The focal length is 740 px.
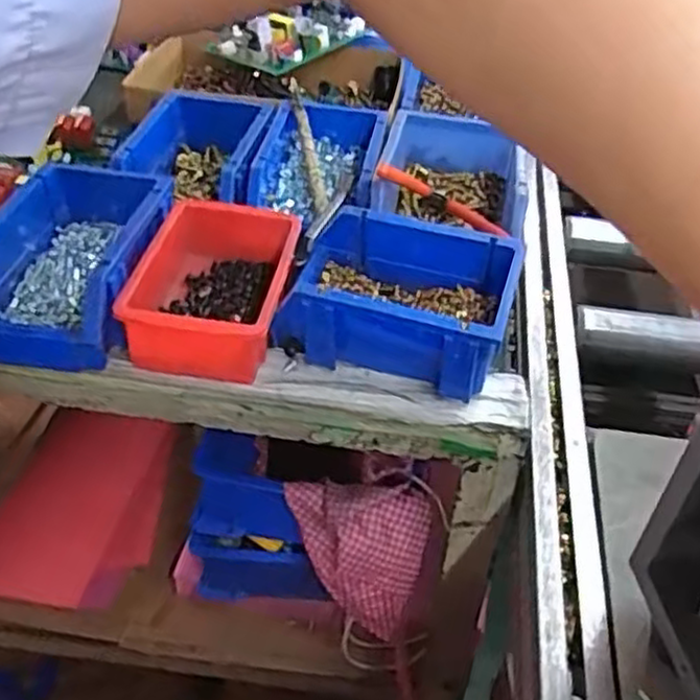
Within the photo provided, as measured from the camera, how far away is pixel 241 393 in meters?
0.508

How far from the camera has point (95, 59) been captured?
0.671ft

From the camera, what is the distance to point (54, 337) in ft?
1.586

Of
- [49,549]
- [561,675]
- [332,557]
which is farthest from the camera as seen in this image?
[49,549]

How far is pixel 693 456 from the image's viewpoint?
341 millimetres

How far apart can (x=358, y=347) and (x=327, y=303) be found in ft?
0.190

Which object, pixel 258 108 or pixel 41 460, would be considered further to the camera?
pixel 41 460

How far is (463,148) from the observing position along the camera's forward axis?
67.7 cm

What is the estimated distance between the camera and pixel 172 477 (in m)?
0.883

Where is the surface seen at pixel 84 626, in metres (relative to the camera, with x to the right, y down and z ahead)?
(-0.264, 0.275, 0.779)

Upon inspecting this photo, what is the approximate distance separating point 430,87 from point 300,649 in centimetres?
60.4

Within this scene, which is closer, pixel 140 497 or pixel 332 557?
pixel 332 557

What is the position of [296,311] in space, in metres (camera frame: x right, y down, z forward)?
(-0.035, -0.026, 0.497)

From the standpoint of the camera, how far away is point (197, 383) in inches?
20.06

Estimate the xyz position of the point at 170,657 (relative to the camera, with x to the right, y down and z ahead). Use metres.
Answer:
(-0.176, 0.303, 0.766)

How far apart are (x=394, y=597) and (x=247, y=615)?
201mm

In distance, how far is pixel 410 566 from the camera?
2.175 ft

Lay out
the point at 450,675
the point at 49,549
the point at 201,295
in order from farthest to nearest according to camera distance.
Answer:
the point at 49,549, the point at 450,675, the point at 201,295

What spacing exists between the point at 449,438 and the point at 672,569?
0.516ft

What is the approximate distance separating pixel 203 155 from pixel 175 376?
11.26 inches

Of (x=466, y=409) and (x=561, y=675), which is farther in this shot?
(x=466, y=409)

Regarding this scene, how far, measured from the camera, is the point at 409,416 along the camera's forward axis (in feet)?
1.632

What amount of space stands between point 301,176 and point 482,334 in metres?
0.278
